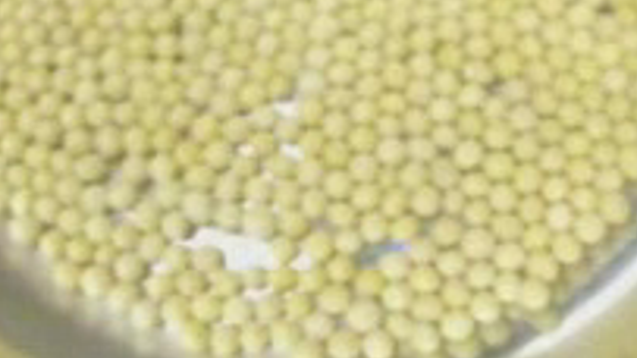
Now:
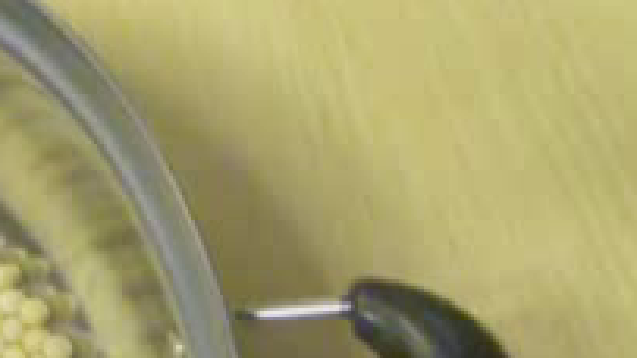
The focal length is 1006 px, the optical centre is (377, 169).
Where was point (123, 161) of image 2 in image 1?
out of view
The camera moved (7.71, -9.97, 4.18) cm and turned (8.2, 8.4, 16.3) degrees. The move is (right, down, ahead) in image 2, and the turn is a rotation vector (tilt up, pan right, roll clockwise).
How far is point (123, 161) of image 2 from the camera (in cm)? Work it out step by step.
Match in image 1: out of view, so can't triangulate
Depth: about 14.7 cm
